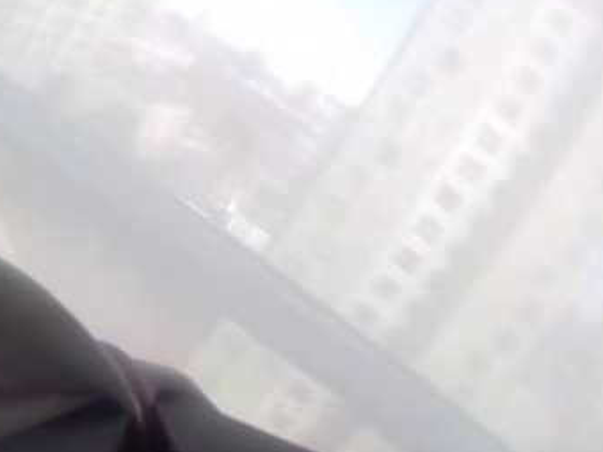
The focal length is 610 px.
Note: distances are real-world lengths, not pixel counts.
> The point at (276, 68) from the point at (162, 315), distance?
Estimated: 29 cm.
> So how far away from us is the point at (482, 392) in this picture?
60 cm from the camera.
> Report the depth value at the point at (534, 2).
54 cm or so.
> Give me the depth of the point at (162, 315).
I'd say 65 cm.
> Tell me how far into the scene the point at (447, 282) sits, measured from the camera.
Estimated at 60 cm.
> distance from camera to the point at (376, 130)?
Around 59 cm.
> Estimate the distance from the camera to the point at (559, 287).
Approximately 58 cm.
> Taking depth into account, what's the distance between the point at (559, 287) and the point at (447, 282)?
My estimate is 12 cm.
